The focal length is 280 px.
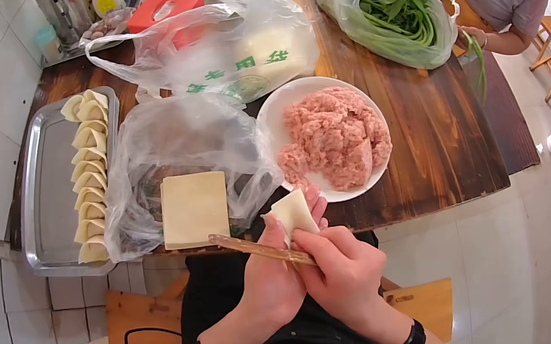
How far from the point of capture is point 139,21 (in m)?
0.42

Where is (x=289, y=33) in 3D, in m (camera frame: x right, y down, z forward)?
(0.017, -0.166, 0.308)

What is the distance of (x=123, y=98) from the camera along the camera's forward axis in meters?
0.44

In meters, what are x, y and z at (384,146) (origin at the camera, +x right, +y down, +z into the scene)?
(0.153, -0.033, 0.374)

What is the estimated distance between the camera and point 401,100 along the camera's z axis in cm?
46.0

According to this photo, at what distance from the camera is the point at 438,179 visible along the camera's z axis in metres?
0.41

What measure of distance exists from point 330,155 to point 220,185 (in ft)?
0.52

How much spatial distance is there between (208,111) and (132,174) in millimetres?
153

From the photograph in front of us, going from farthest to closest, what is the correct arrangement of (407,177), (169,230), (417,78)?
(417,78) > (407,177) > (169,230)

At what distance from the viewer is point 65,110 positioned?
14.87 inches

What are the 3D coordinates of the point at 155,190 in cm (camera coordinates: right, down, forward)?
(-17.6, 3.0, 38.8)

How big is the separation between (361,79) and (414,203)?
23.7 centimetres

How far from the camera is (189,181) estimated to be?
0.39 metres

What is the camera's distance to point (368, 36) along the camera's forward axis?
459mm

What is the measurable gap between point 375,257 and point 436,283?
57.8cm

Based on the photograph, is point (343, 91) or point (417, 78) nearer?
point (343, 91)

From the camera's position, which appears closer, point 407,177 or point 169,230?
point 169,230

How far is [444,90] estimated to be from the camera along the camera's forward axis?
0.48 meters

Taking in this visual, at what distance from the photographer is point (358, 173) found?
0.37 metres

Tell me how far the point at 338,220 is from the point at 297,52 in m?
0.23

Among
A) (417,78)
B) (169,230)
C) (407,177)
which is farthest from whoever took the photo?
(417,78)

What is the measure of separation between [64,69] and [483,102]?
3.485ft
